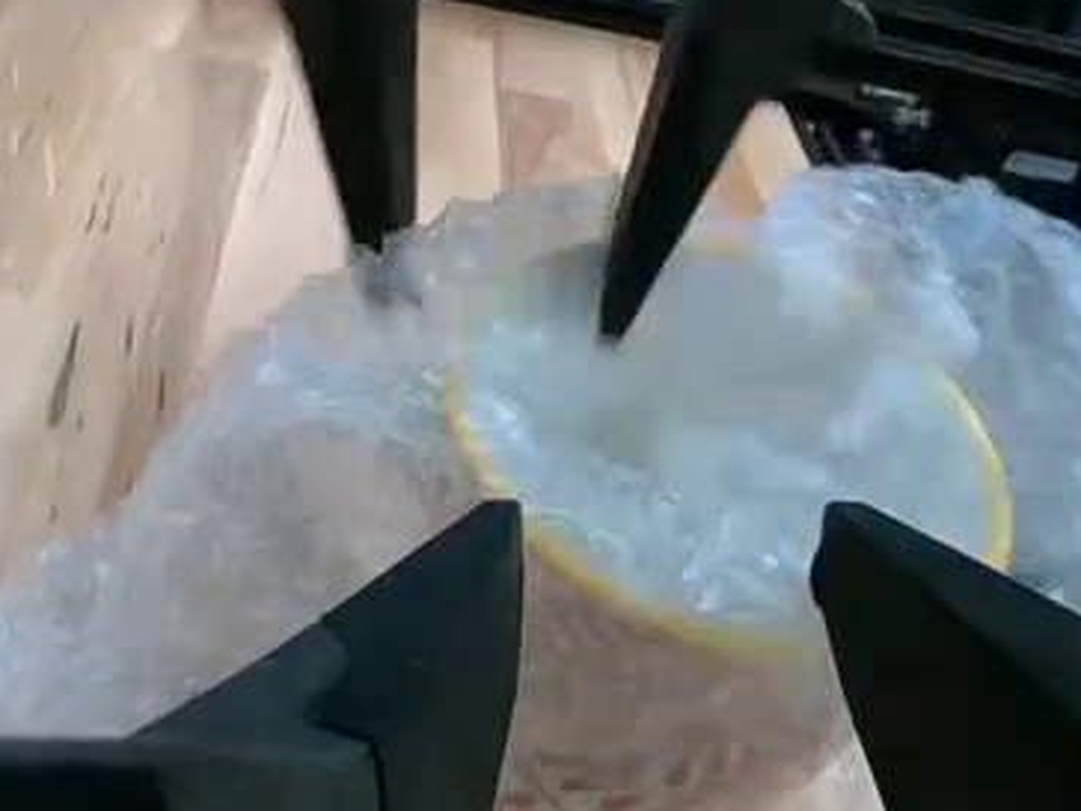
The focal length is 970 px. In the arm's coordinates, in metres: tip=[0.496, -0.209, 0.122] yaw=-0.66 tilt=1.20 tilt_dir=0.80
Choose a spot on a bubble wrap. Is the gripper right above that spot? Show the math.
Bubble wrap: pixel (307, 476)
Where the gripper would land: (656, 608)
Error right in the picture ≈ -0.046 m
Error up in the picture ≈ 0.026 m
Picture right, in the arm's axes = (cos(yaw), sin(yaw)) = (cos(-0.66), sin(-0.66)) = (0.790, -0.613)
Picture up, in the arm's axes = (-sin(yaw), cos(yaw)) = (0.613, 0.790)
Move = error right × picture right + error up × picture up = -0.046 × (0.790, -0.613) + 0.026 × (0.613, 0.790) = (-0.020, 0.049) m
Goal = tip + move = (0.496, -0.209) + (-0.020, 0.049) = (0.476, -0.160) m
Length of the move = √((-0.020)² + 0.049²) = 0.053 m
Lined up (within 0.02 m)? 0.053 ≥ 0.02, so no
